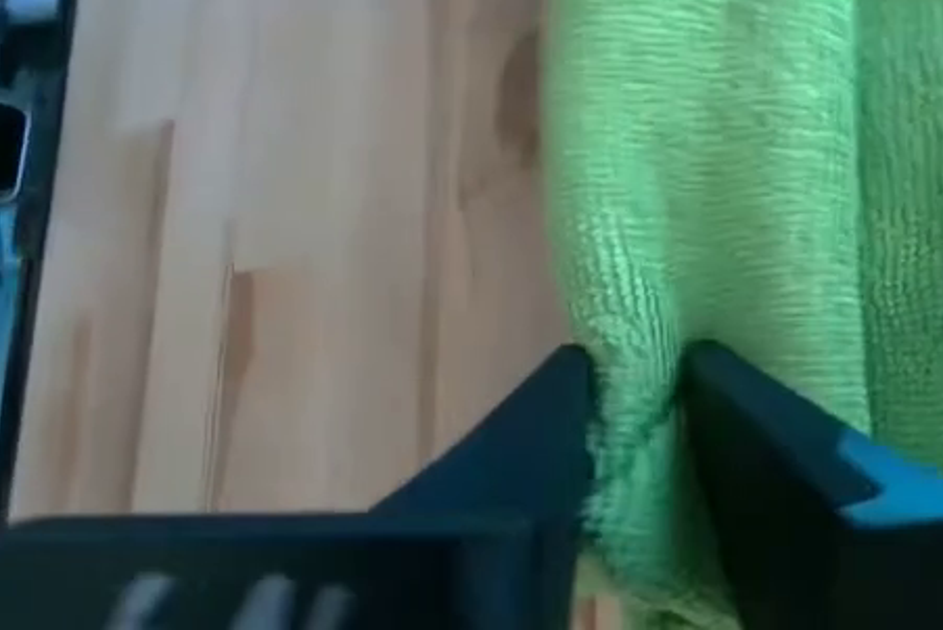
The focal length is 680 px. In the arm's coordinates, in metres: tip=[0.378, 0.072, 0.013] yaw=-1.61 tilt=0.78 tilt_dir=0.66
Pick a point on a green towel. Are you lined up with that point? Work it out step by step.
Green towel: at (785, 137)
Spot straight below the gripper: (634, 371)
Offset right in the image: about 0.026 m
Offset up in the image: about 0.035 m
Image right, in the arm's axes = (cos(yaw), sin(yaw)) = (cos(-1.61), sin(-1.61)) = (-0.039, -0.999)
Image up, in the arm's axes = (-sin(yaw), cos(yaw)) = (0.999, -0.039)
Move = offset right * image right + offset up * image up = 0.026 * (-0.039, -0.999) + 0.035 * (0.999, -0.039) = (0.034, -0.027) m
New position = tip + move = (0.378, 0.072) + (0.034, -0.027) = (0.412, 0.045) m
Distance to move = sqrt(0.034^2 + (-0.027)^2) = 0.043 m
Lined up (within 0.02 m)? 0.043 >= 0.02, so no
